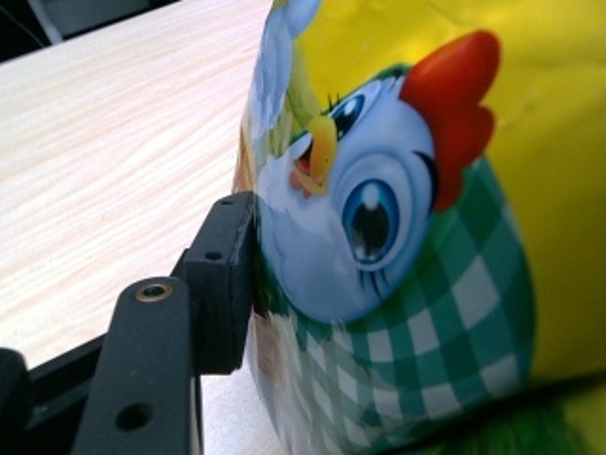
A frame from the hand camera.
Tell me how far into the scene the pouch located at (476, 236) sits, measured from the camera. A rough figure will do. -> Around 0.05 m.
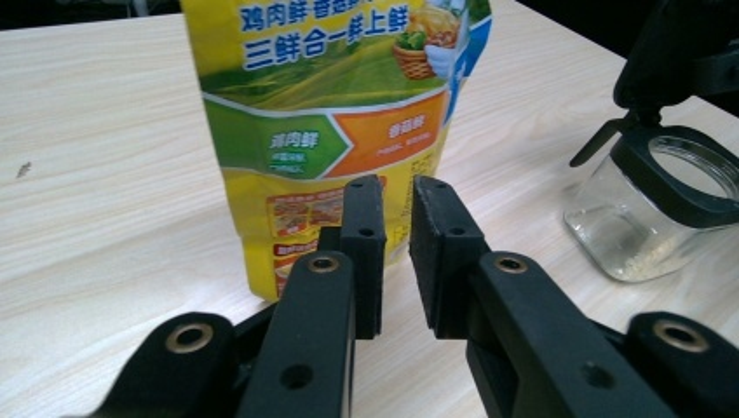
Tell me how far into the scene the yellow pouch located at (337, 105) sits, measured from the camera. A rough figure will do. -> Around 0.13 m.
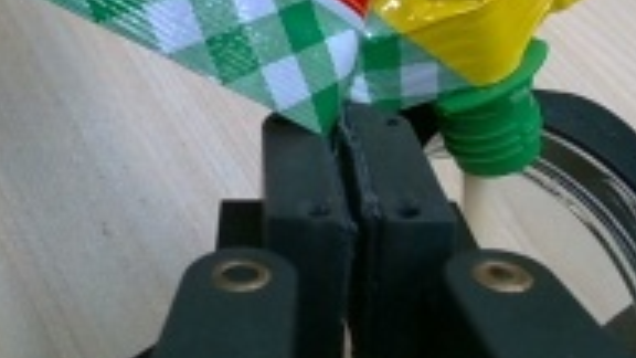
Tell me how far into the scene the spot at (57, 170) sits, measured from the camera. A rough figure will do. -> Around 0.19 m.
